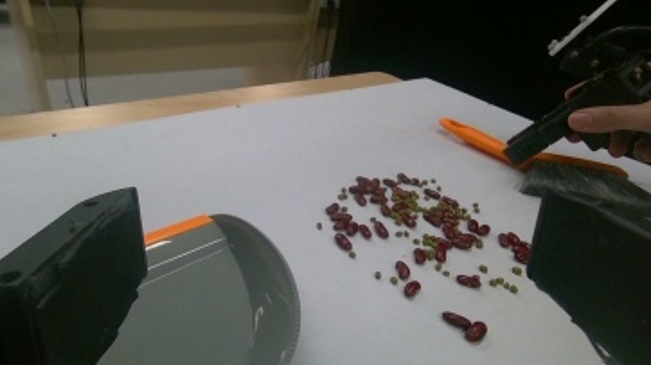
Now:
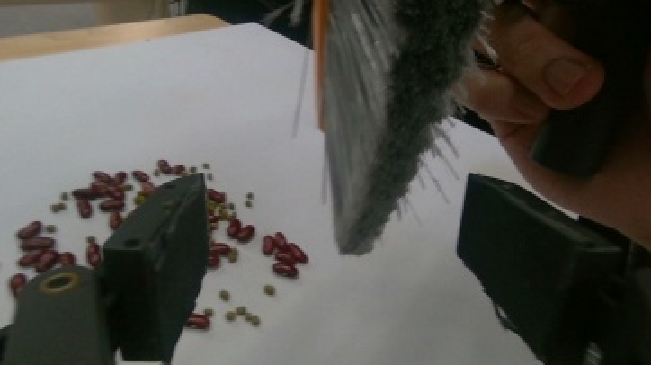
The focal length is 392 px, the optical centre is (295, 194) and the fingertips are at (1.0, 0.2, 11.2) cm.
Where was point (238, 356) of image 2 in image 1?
[508, 310]
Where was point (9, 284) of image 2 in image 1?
[335, 239]
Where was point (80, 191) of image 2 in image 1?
[353, 188]
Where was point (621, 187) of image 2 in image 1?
out of view
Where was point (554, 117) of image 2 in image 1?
out of view
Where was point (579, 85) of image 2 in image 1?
out of view
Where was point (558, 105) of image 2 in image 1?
out of view
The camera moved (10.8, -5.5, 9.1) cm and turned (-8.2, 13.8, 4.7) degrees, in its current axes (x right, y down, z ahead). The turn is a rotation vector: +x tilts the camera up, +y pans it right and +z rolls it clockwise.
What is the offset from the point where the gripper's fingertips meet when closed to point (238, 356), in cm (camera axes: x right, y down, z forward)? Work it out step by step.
Match in image 1: (508, 310)
Lens distortion: small
Corrected for the turn = (508, 310) rotated by (8.2, -13.8, -4.7) degrees = (399, 231)
Shift in x = 399 - 238 = 161 px
Pixels from centre = 399 - 295 = 104 px
Depth = (focal length * move right - pixels from centre * move ahead) / shift = (392 * 10.8 - 104 * 9.1) / 161 = (4233.6 - 946.4) / 161 = 3287.2 / 161 = 20.4 cm
Right of the camera = (x - centre x) * depth / focal length = (238 - 295) * 20.4 / 392 = -3.0 cm
Down from the camera = (y - centre y) * depth / focal length = (356 - 194) * 20.4 / 392 = 8.4 cm
Offset = (right, down, depth) - fingertips = (-3.0, 8.4, 20.4) - (1.0, 0.2, 11.2) = (-4.0, 8.2, 9.2) cm
Between the fingers? no
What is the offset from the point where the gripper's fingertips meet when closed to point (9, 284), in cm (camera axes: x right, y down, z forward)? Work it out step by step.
Match in image 1: (335, 239)
Lens distortion: small
Corrected for the turn = (335, 239) rotated by (8.2, -13.8, -4.7) degrees = (241, 183)
Shift in x = 241 - 9 = 232 px
Pixels from centre = 241 - 295 = -54 px
Depth = (focal length * move right - pixels from centre * move ahead) / shift = (392 * 10.8 - (-54) * 9.1) / 232 = (4233.6 - (-491.4)) / 232 = 4725 / 232 = 20.4 cm
Right of the camera: about -15.1 cm
Down from the camera: about 4.8 cm
Offset = (right, down, depth) - fingertips = (-15.1, 4.8, 20.4) - (1.0, 0.2, 11.2) = (-16.1, 4.6, 9.2) cm
Between the fingers? no
